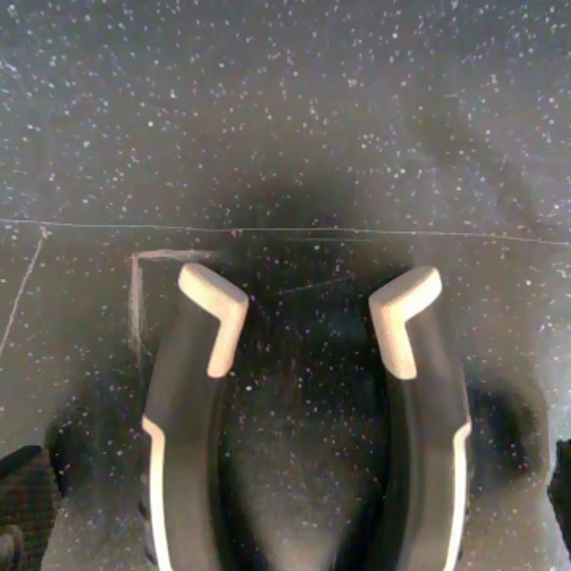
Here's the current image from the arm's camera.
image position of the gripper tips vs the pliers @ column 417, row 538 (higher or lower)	Higher.
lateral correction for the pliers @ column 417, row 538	Right.
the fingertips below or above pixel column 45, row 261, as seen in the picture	Below.
